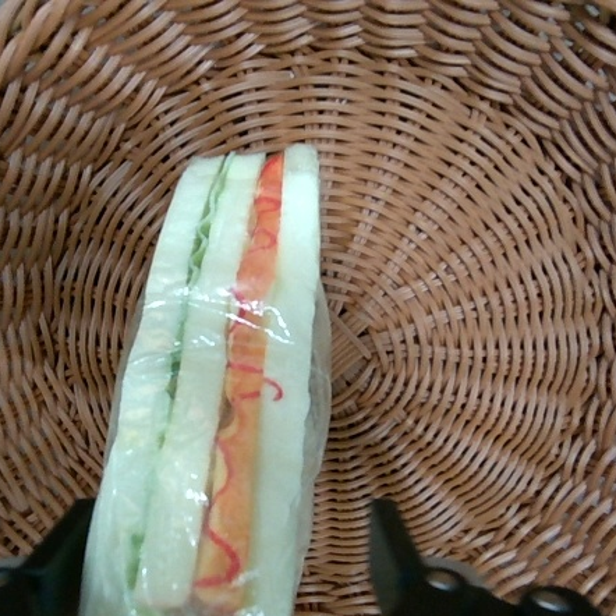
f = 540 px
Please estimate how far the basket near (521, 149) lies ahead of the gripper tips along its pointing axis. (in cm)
The basket near (521, 149): 4.9 cm.
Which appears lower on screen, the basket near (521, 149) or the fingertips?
In the photo, the fingertips appear lower than the basket near (521, 149).
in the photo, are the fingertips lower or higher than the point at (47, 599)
In the photo, the fingertips appear higher than the point at (47, 599).
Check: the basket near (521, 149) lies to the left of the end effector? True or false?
false
